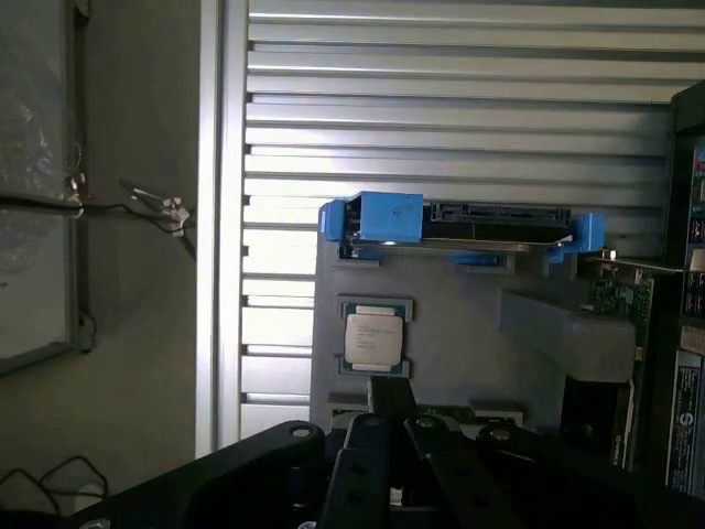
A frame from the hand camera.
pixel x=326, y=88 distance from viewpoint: 0.338 meters
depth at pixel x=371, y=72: 0.336 meters
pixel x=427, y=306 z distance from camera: 0.337 meters
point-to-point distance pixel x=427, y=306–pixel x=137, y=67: 1.163 meters
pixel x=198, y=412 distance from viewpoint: 0.351 meters
